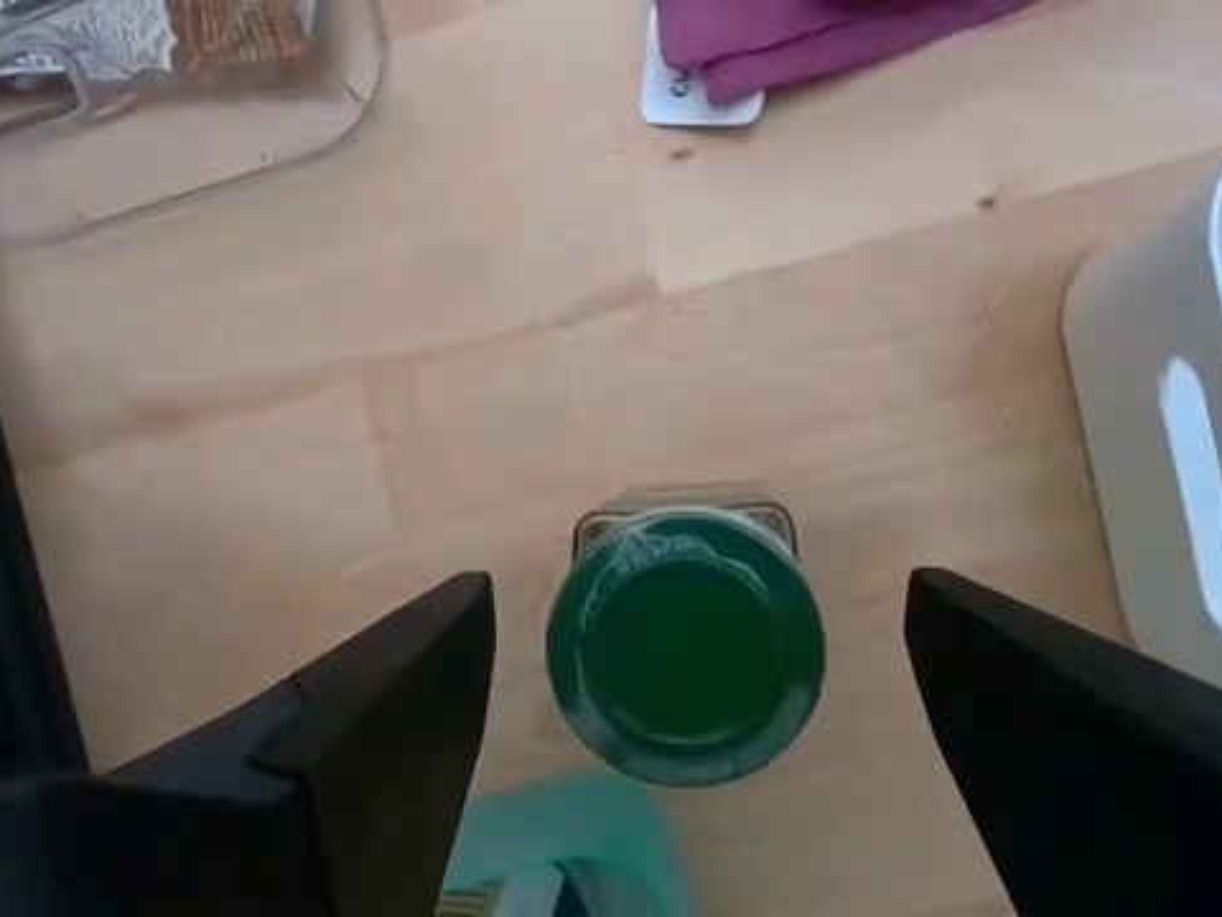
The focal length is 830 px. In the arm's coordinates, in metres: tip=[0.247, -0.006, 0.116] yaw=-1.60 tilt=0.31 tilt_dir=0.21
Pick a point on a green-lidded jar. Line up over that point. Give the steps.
Green-lidded jar: pixel (683, 648)
Spot straight below the gripper: (687, 580)
Error right in the image ~ -0.001 m
Error up in the image ~ -0.011 m
Image right, in the arm's axes = (cos(yaw), sin(yaw)) = (cos(-1.60), sin(-1.60)) = (-0.029, -1.000)
Image up, in the arm's axes = (-sin(yaw), cos(yaw)) = (1.000, -0.029)
Move = error right * image right + error up * image up = -0.001 * (-0.029, -1.000) + (-0.011) * (1.000, -0.029) = (-0.011, 0.001) m
Target = tip + move = (0.247, -0.006) + (-0.011, 0.001) = (0.236, -0.005) m
Length of the move = sqrt((-0.011)**2 + 0.001**2) = 0.011 m
Lined up to begin with (within 0.02 m)? 0.011 < 0.02, so yes
